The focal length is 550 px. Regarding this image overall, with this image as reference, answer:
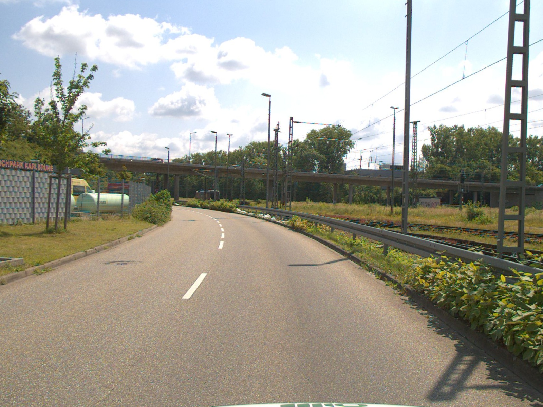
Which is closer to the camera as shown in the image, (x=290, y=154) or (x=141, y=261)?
(x=141, y=261)

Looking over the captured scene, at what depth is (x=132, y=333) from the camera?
6397 millimetres

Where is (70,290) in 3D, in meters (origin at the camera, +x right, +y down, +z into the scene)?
(-3.43, 1.41, 9.51)

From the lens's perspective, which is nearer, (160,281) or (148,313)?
(148,313)

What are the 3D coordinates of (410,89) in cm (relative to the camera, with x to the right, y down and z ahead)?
(479, -374, 1867)

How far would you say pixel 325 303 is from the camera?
8.10m

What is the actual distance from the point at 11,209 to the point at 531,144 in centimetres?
1962

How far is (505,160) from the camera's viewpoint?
8.39m

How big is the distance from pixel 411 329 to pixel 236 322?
2.17 m

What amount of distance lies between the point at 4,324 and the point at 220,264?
659cm

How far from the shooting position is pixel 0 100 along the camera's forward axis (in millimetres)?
14812

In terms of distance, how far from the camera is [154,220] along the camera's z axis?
1198 inches

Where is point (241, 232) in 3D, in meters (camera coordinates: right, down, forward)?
(-1.34, 1.25, 24.59)

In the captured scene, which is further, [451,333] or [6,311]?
[6,311]

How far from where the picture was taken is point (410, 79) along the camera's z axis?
18681mm

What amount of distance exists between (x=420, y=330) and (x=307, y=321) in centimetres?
139

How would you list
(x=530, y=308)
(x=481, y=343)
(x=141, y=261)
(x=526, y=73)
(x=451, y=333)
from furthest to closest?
(x=141, y=261) > (x=526, y=73) > (x=451, y=333) > (x=481, y=343) > (x=530, y=308)

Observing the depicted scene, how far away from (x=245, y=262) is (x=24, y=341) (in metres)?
7.67

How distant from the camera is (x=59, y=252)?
14.2 metres

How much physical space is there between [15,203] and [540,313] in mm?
21171

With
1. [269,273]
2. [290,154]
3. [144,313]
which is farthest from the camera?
[290,154]

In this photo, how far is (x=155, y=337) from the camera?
20.8 feet

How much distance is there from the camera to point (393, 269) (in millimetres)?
10803
